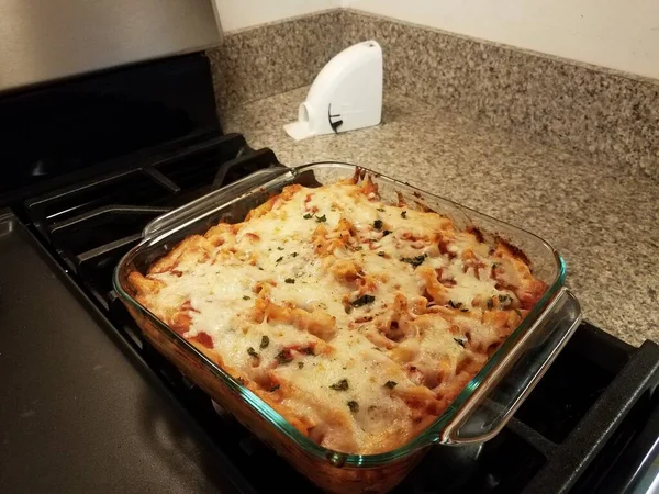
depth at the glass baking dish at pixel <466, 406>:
434 mm
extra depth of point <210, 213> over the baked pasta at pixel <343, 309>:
95 mm
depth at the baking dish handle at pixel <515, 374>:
459 mm
